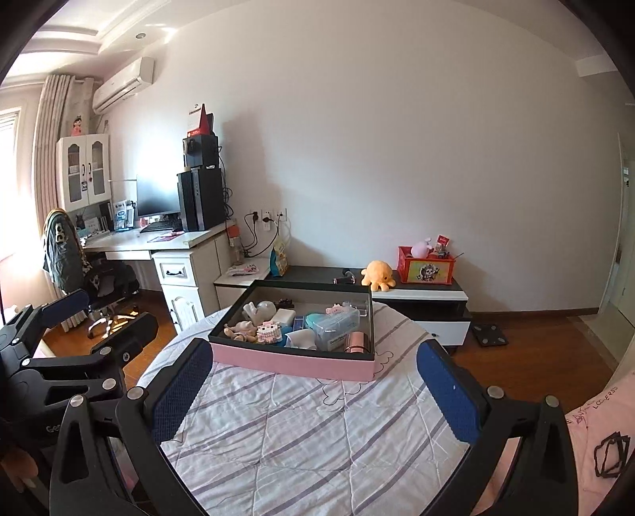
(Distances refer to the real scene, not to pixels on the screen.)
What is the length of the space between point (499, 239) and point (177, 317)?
2203 millimetres

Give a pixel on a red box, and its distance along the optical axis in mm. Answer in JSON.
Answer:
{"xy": [426, 265], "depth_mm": 1300}

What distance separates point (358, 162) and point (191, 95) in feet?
4.433

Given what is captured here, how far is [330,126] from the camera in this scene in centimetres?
129.6

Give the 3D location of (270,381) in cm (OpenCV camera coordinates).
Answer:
(-6.7, 17.4, 35.9)

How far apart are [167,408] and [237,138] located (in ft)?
5.530

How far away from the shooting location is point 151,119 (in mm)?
1400

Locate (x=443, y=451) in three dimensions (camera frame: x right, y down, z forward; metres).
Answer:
(0.165, 0.226, 0.213)

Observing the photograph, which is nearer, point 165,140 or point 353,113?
point 353,113

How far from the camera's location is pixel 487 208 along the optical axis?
129.4 centimetres

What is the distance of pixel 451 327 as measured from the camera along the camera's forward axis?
1.208 metres

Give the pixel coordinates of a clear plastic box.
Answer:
[335,328]

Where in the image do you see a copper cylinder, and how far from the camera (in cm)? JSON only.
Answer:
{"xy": [356, 341], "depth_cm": 37.9}

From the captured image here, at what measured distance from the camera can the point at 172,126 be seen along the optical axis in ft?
4.619

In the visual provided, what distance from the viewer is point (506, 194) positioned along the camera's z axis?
1.226 metres

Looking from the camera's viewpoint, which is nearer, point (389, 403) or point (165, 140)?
point (389, 403)

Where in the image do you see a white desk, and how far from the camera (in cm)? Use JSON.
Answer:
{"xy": [159, 247], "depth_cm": 115.1}

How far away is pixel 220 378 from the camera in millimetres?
359

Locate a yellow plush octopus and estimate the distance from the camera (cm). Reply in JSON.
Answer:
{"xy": [378, 274], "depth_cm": 127.9}

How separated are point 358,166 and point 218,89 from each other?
3.768 ft

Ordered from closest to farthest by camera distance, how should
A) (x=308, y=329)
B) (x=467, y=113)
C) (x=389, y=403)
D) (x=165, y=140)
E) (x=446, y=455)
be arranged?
(x=446, y=455), (x=389, y=403), (x=308, y=329), (x=467, y=113), (x=165, y=140)

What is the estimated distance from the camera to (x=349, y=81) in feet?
3.824

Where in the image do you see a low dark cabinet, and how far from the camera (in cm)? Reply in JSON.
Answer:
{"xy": [397, 288], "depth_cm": 129.6}
